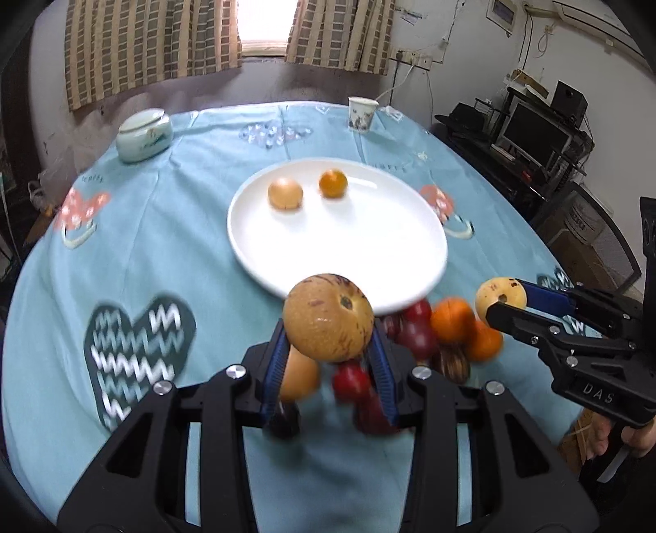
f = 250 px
**width of the pale tan round fruit @ [326, 313]?
A: 6 cm
B: 9 cm
C: 4 cm
D: 15 cm**
C: 4 cm

**Which is nearest the camera out of the paper cup @ [361, 108] and the pale tan round fruit @ [326, 313]?
A: the pale tan round fruit
B: the paper cup**
A: the pale tan round fruit

**distance from camera to the glossy white oval plate @ [379, 235]?
A: 19 cm
B: 12 cm
C: 31 cm
D: 7 cm**
C: 31 cm

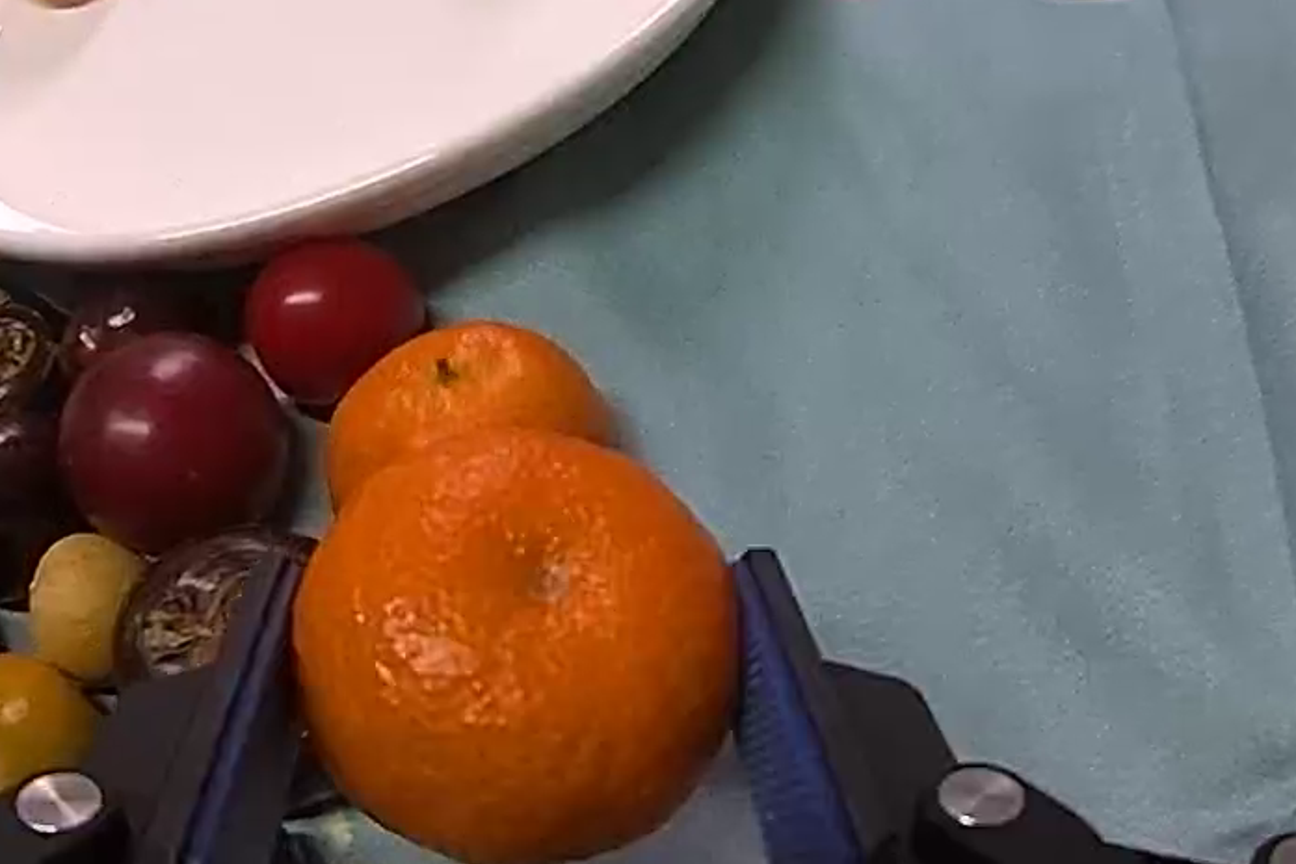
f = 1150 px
**width of the large orange mandarin @ [514, 619]?
A: 4 cm
B: 7 cm**
A: 4 cm

**Which is nearest the camera out of the yellow fruit @ [6, 720] and the large orange mandarin @ [514, 619]?
A: the large orange mandarin
B: the yellow fruit**
A: the large orange mandarin

**distance from camera to the white plate @ [357, 39]?
A: 28 cm
B: 55 cm**
A: 28 cm

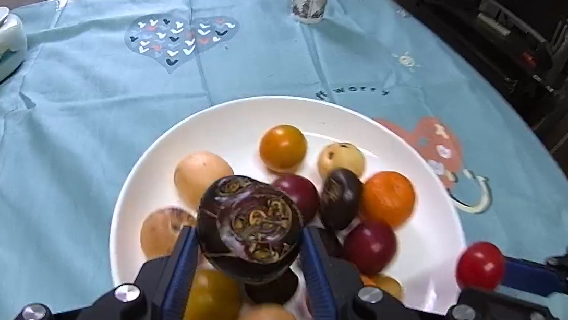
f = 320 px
**width of the dark brown fruit @ [249, 221]?
A: 7 cm
B: 2 cm
C: 1 cm
D: 4 cm**
D: 4 cm

**Which is nearest the camera out of the white plate @ [228, 129] and the dark brown fruit @ [249, 221]?
A: the dark brown fruit
B: the white plate**
A: the dark brown fruit

